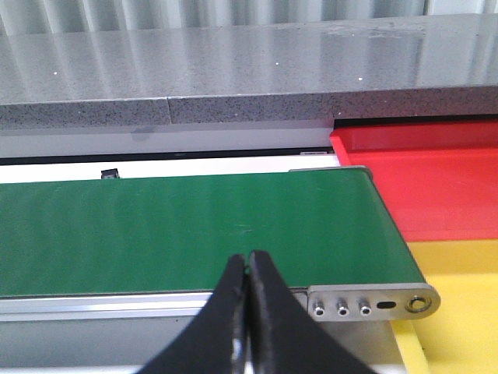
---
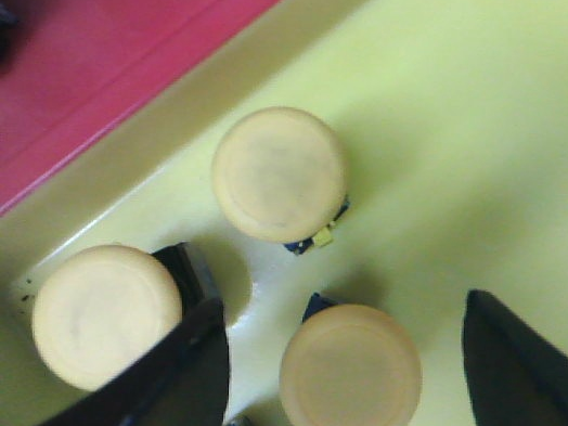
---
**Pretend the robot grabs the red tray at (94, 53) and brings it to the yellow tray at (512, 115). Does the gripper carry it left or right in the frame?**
right

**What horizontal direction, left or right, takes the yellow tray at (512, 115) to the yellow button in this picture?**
left

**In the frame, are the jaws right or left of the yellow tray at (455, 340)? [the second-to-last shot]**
left

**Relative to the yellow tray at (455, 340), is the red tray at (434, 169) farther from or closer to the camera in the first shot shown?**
farther

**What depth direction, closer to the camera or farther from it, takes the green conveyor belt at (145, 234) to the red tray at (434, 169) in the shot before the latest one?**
farther

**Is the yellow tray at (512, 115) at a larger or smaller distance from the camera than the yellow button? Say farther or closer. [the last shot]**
farther

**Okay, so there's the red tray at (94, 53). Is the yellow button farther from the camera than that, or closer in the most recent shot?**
closer

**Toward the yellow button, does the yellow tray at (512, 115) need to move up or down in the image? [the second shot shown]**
down

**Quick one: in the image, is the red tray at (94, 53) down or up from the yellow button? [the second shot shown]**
up

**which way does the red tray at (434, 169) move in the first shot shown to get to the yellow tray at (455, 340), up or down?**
down

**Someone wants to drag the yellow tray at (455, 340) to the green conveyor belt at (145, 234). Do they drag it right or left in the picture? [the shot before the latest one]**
left

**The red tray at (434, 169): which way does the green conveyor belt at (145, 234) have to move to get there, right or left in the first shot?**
right

